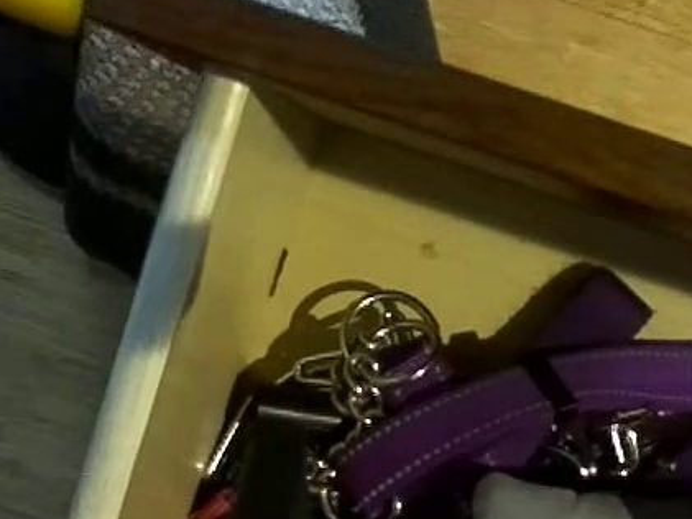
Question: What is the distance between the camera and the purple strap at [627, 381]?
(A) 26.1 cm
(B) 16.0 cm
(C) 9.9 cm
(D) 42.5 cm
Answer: D

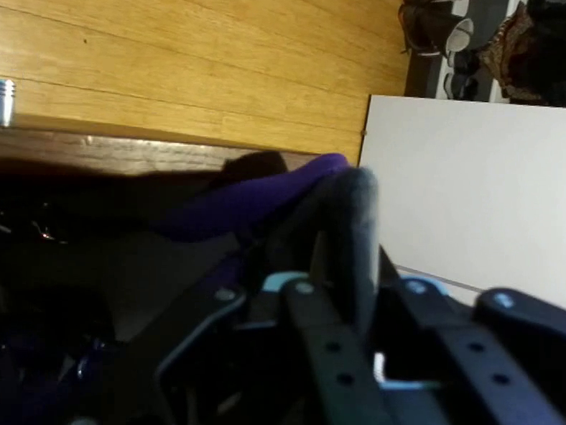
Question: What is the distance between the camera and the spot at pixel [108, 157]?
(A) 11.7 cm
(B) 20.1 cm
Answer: B

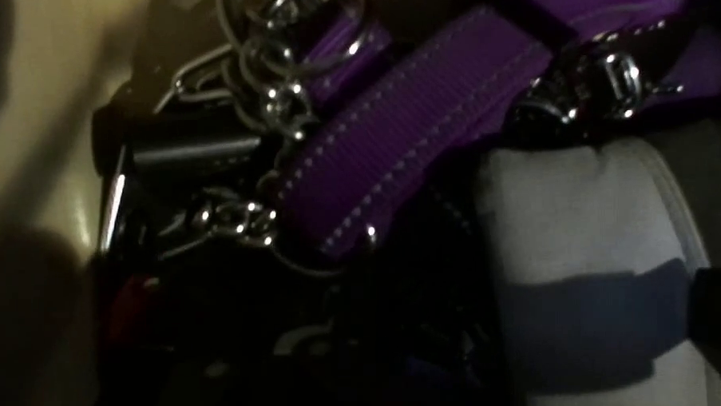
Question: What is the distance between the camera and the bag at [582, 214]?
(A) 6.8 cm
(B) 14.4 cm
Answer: B

